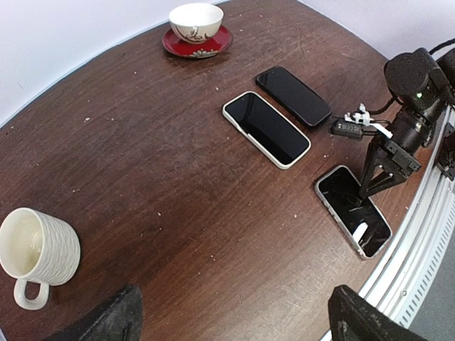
- Lateral shift needed to align the end effector with the dark phone near (338, 187)? Reply in plain English.
- Close to 16.4 centimetres to the right.
- How far left or right should I steer the arm to line up with the white mug near (50, 251)? Reply in plain English.
- It's 22.0 centimetres to the left.
- What is the depth value of the white mug near (50, 251)? Reply in plain English.
- I'd say 21.8 centimetres.
- How far is the dark phone near (338, 187) beyond where the jaws currently end, along the gripper axis? Reply in plain English.
- Close to 26.0 centimetres.
